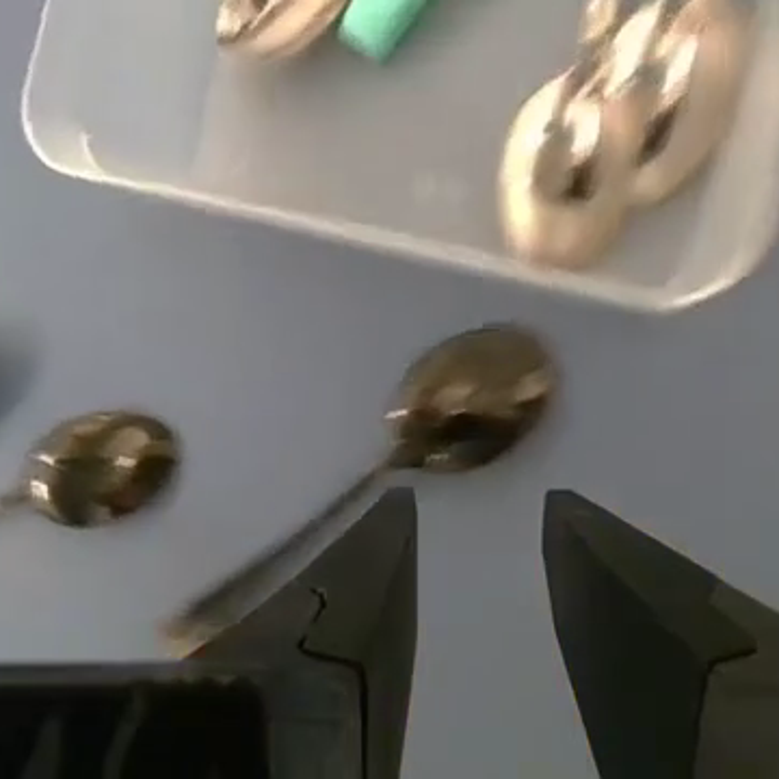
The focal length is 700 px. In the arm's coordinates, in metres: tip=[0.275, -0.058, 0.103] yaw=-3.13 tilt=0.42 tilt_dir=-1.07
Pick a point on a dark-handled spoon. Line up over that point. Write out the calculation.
Dark-handled spoon: pixel (466, 401)
Going straight down, the gripper lands at: (528, 462)
Error right in the image: about -0.018 m
Error up in the image: about 0.019 m
Image right, in the arm's axes = (cos(yaw), sin(yaw)) = (cos(-3.13), sin(-3.13)) = (-1.000, -0.012)
Image up, in the arm's axes = (-sin(yaw), cos(yaw)) = (0.012, -1.000)
Move = error right * image right + error up * image up = -0.018 * (-1.000, -0.012) + 0.019 * (0.012, -1.000) = (0.018, -0.019) m
Target = tip + move = (0.275, -0.058) + (0.018, -0.019) = (0.293, -0.077) m
Length of the move = sqrt(0.018^2 + (-0.019)^2) = 0.026 m
Lined up before the move (within 0.02 m)? 0.026 >= 0.02, so no
